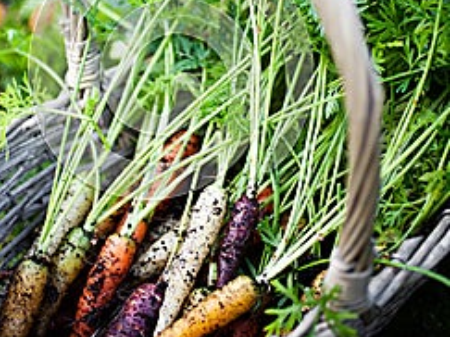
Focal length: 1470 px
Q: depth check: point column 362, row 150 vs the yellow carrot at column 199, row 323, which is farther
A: yellow carrot at column 199, row 323
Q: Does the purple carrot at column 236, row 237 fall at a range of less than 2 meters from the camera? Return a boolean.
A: True
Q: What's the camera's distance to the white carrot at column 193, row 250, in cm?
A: 103.6
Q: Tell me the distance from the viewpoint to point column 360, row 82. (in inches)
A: 32.8
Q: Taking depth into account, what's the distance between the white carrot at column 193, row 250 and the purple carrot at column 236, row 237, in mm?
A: 35
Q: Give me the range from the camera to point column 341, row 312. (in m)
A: 0.911
